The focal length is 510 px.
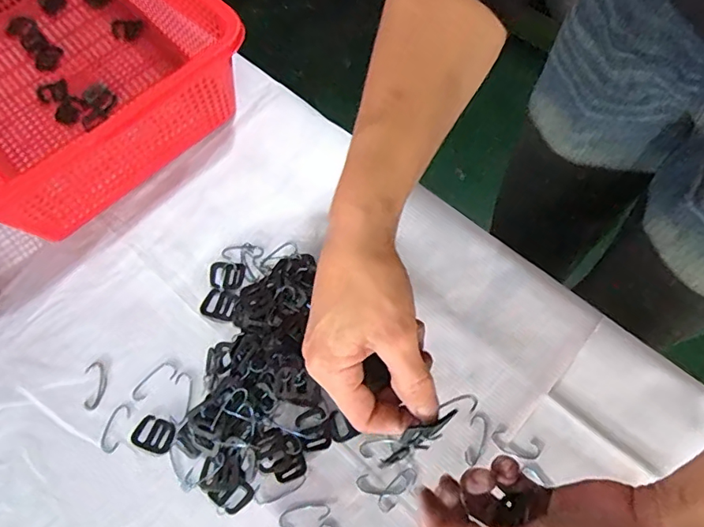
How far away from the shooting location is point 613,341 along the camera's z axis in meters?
0.434

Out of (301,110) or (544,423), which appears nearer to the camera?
(544,423)

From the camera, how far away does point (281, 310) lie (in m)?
0.443

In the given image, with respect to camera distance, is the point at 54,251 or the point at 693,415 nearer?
the point at 693,415

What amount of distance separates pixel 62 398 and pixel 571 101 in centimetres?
52.2

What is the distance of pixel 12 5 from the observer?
0.580 metres

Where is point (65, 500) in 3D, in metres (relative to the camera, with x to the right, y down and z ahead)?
(-0.220, 0.182, 0.395)

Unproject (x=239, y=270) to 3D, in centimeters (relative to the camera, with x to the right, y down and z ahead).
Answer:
(-10.2, 0.6, 46.9)

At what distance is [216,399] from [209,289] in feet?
0.334

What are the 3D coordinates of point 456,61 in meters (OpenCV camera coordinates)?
(0.058, -0.111, 0.283)

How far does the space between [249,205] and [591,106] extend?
32.6 centimetres

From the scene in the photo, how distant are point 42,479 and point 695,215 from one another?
57.0 centimetres

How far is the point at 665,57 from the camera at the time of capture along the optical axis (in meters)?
0.372

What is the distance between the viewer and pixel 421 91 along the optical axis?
0.904ft

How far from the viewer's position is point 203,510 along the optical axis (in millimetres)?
392

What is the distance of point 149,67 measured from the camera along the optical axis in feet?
1.825

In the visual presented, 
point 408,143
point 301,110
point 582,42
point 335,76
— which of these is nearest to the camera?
point 408,143

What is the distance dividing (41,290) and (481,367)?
1.298 feet

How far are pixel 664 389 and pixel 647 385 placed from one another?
0.014m

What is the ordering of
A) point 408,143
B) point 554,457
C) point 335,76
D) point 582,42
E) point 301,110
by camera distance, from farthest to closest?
point 335,76 → point 301,110 → point 582,42 → point 554,457 → point 408,143

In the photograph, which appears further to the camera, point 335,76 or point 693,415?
point 335,76

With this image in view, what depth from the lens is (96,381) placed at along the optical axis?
0.432 m

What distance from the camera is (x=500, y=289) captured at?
0.454m
